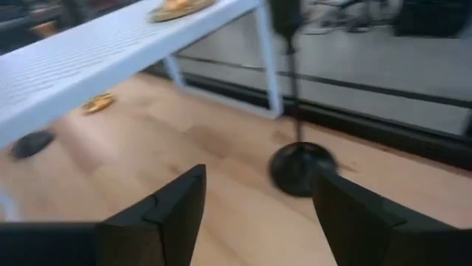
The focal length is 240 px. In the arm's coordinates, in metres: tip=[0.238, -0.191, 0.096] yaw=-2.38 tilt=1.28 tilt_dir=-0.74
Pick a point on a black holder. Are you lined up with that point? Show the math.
Black holder: at (300, 161)
Where the gripper would land if it went straight down: below the image
Gap right in the image ≈ 0.031 m
Gap up in the image ≈ 0.096 m
Image right, in the arm's axes = (cos(yaw), sin(yaw)) = (cos(-2.38), sin(-2.38)) = (-0.724, -0.690)
Image up, in the arm's axes = (-sin(yaw), cos(yaw)) = (0.690, -0.724)
Move = gap right × image right + gap up × image up = 0.031 × (-0.724, -0.690) + 0.096 × (0.690, -0.724) = (0.044, -0.091) m
Goal = tip + move = (0.238, -0.191) + (0.044, -0.091) = (0.282, -0.282) m
Length of the move = √(0.044² + (-0.091)²) = 0.101 m
Lined up (within 0.02 m)? 0.101 ≥ 0.02, so no
